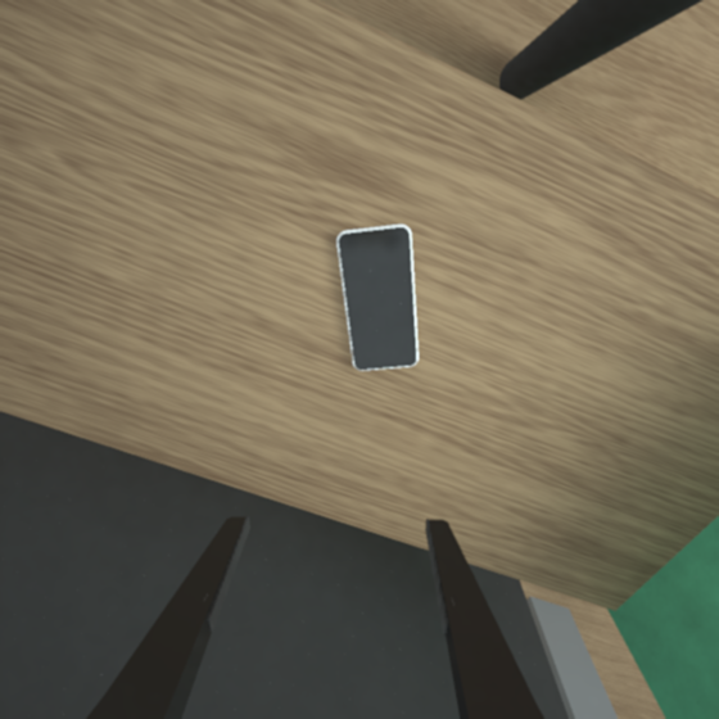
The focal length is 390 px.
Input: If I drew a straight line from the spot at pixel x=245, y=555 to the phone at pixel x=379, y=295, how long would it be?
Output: 52.2 centimeters.
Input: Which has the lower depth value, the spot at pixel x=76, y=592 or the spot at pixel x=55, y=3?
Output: The spot at pixel x=55, y=3.
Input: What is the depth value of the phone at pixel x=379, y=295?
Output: 40.9 centimeters.
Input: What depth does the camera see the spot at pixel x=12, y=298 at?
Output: 43.5 centimeters.
